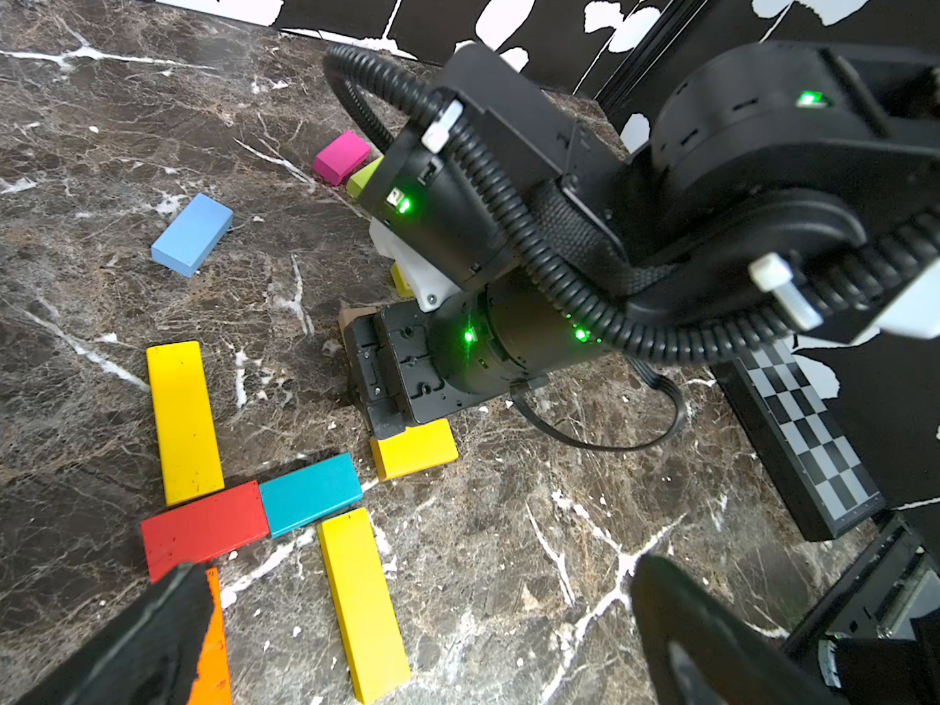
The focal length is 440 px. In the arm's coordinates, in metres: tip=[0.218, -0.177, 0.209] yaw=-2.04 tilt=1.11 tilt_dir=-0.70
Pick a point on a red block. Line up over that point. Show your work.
Red block: at (204, 528)
Spot straight below the gripper: (270, 615)
Error right in the picture ≈ -0.044 m
Error up in the picture ≈ 0.037 m
Picture right, in the arm's axes = (cos(yaw), sin(yaw)) = (cos(-2.04), sin(-2.04)) = (-0.452, -0.892)
Picture up, in the arm's axes = (-sin(yaw), cos(yaw)) = (0.892, -0.452)
Move = error right × picture right + error up × picture up = -0.044 × (-0.452, -0.892) + 0.037 × (0.892, -0.452) = (0.053, 0.023) m
Target = tip + move = (0.218, -0.177) + (0.053, 0.023) = (0.271, -0.154) m
Length of the move = √(0.053² + 0.023²) = 0.058 m
Lined up before the move (within 0.02 m)? 0.058 ≥ 0.02, so no
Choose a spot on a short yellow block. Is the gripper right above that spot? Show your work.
Short yellow block: at (413, 450)
Spot straight below the gripper: (270, 615)
Error right in the picture ≈ 0.078 m
Error up in the picture ≈ 0.093 m
Picture right, in the arm's axes = (cos(yaw), sin(yaw)) = (cos(-2.04), sin(-2.04)) = (-0.452, -0.892)
Picture up, in the arm's axes = (-sin(yaw), cos(yaw)) = (0.892, -0.452)
Move = error right × picture right + error up × picture up = 0.078 × (-0.452, -0.892) + 0.093 × (0.892, -0.452) = (0.048, -0.112) m
Target = tip + move = (0.218, -0.177) + (0.048, -0.112) = (0.266, -0.289) m
Length of the move = √(0.048² + (-0.112)²) = 0.122 m
Lined up (within 0.02 m)? 0.122 ≥ 0.02, so no
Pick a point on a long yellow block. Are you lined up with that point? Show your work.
Long yellow block: at (184, 423)
Spot straight below the gripper: (270, 615)
Error right in the picture ≈ -0.068 m
Error up in the picture ≈ 0.090 m
Picture right, in the arm's axes = (cos(yaw), sin(yaw)) = (cos(-2.04), sin(-2.04)) = (-0.452, -0.892)
Picture up, in the arm's axes = (-sin(yaw), cos(yaw)) = (0.892, -0.452)
Move = error right × picture right + error up × picture up = -0.068 × (-0.452, -0.892) + 0.090 × (0.892, -0.452) = (0.111, 0.020) m
Target = tip + move = (0.218, -0.177) + (0.111, 0.020) = (0.329, -0.157) m
Length of the move = √(0.111² + 0.020²) = 0.113 m
Lined up (within 0.02 m)? 0.113 ≥ 0.02, so no
